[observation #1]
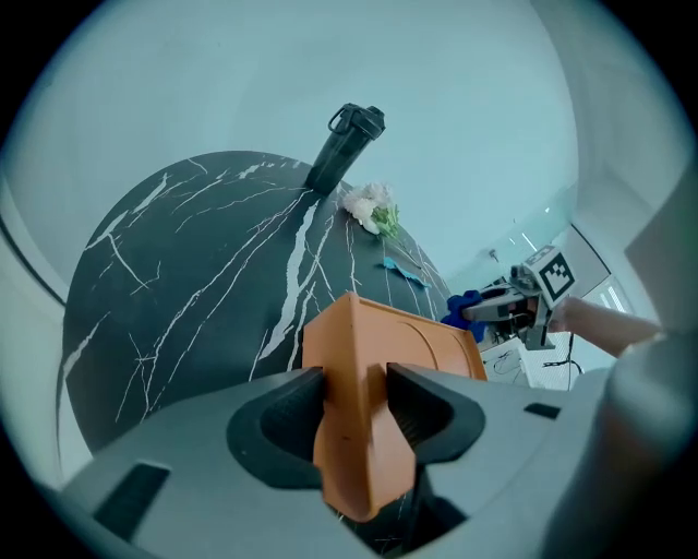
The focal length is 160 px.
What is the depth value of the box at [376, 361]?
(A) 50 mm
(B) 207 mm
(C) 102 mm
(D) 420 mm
C
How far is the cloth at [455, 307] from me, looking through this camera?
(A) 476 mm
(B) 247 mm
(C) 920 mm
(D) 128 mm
B
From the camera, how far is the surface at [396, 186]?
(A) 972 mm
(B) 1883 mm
A
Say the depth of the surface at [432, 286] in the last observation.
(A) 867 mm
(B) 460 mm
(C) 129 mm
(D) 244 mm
B
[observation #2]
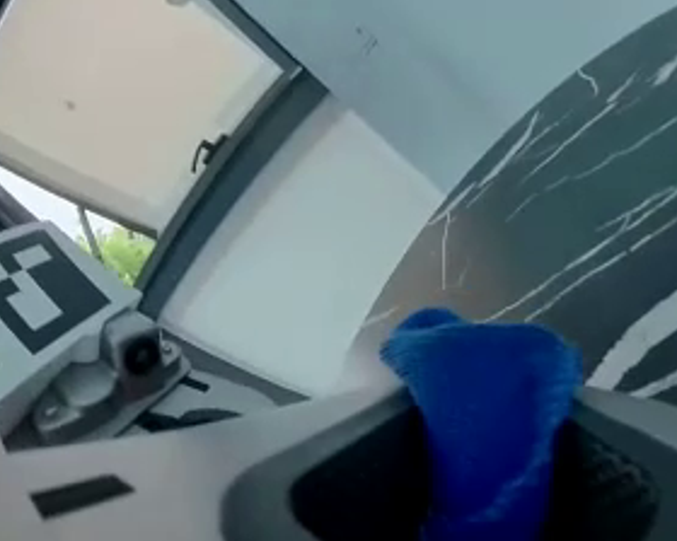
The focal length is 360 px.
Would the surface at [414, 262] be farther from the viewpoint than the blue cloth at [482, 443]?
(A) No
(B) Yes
B
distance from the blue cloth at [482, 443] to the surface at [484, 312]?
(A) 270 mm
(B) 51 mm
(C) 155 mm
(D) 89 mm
C
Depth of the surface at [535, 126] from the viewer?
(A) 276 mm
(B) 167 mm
A
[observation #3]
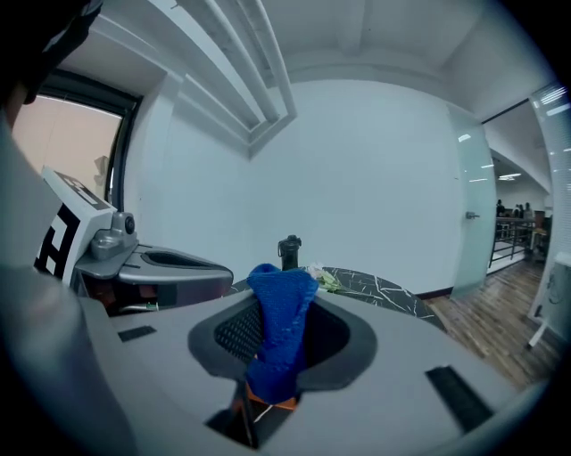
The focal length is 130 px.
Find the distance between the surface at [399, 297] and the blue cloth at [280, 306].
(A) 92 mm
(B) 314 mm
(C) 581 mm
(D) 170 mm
C
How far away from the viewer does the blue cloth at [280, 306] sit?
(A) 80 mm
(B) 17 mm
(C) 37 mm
A
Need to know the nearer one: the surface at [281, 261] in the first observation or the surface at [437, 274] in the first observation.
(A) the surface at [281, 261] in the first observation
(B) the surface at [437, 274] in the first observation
A
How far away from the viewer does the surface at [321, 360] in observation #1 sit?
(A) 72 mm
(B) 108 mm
B
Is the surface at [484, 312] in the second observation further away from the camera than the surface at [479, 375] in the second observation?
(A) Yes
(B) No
A
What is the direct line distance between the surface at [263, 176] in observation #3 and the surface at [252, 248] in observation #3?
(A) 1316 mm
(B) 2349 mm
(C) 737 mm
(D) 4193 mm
C
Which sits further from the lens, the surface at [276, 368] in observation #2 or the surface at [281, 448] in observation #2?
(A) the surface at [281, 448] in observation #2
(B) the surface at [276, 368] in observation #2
B
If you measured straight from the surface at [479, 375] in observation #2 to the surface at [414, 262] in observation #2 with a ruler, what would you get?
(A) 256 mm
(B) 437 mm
A
